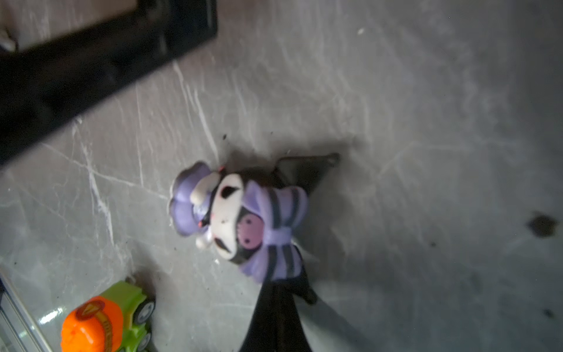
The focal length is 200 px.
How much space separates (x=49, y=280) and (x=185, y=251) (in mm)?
162

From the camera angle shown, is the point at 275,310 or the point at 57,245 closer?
the point at 275,310

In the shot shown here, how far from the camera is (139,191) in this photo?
125 mm

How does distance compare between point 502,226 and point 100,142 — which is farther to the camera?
point 100,142

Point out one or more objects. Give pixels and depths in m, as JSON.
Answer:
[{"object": "green-and-orange car", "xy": [103, 320], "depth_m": 0.104}]

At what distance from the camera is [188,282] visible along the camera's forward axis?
0.12 m

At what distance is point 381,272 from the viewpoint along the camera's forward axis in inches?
3.23

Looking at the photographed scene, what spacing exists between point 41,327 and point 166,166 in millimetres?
224

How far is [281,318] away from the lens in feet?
0.22

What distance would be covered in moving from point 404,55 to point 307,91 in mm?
37

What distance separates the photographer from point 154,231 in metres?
0.12

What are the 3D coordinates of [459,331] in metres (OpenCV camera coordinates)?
(0.070, 0.057, 0.075)

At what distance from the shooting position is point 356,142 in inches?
3.18

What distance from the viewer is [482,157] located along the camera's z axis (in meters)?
0.07

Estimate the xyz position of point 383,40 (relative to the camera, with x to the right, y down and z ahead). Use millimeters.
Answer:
(41, -46, 75)

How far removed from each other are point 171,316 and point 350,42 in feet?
0.56

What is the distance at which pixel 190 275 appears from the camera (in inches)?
4.62

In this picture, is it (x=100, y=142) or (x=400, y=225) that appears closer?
(x=400, y=225)
